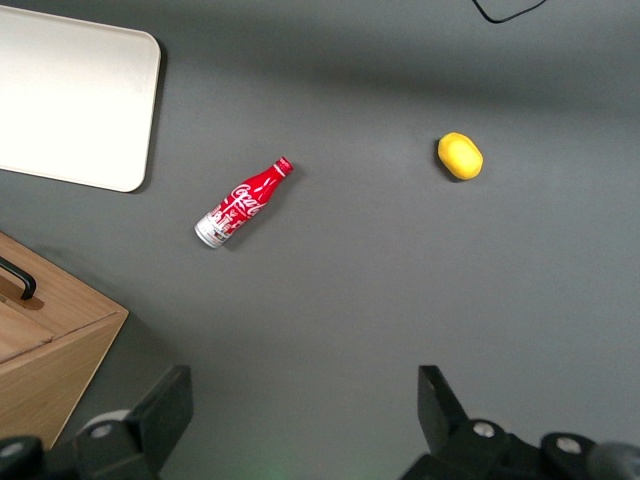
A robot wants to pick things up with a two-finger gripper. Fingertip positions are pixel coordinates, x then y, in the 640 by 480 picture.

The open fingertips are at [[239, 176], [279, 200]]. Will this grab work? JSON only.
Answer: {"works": true}

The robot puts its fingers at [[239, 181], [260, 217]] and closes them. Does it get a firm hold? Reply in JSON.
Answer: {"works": true}

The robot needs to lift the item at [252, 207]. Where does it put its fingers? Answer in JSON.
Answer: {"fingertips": [[233, 185], [261, 218]]}

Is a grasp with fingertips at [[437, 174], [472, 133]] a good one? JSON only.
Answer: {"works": true}

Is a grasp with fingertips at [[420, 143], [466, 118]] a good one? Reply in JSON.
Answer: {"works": false, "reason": "misses"}

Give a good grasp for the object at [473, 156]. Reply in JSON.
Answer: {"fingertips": [[440, 170], [476, 143]]}

